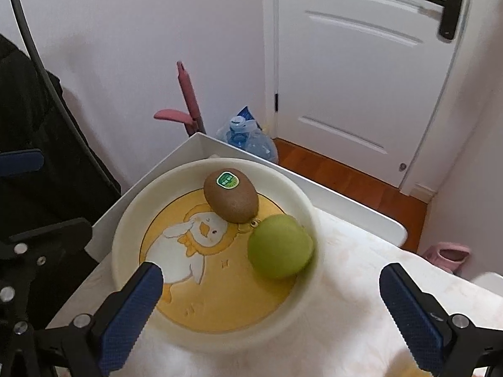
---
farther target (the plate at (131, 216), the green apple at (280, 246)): the plate
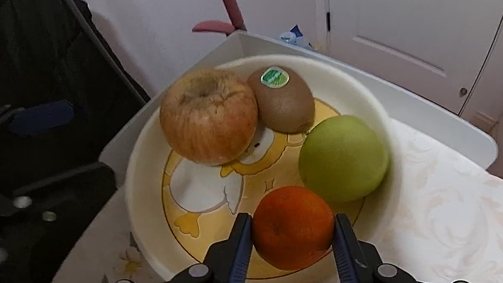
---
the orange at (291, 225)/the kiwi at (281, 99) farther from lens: the kiwi
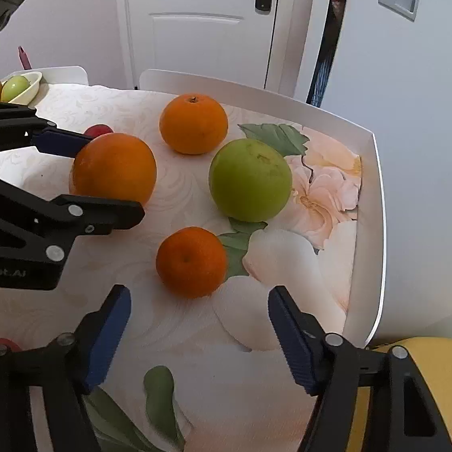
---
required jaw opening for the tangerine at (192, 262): 3.5 cm
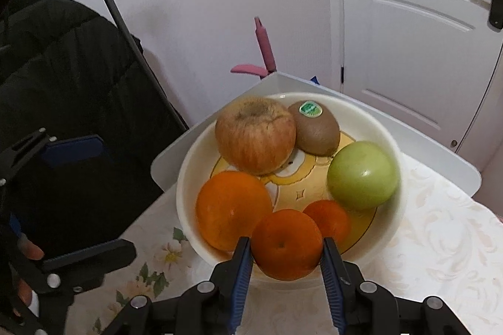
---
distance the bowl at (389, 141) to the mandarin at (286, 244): 14.4 cm
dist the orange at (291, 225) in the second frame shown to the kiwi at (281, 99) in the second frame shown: 10.5 cm
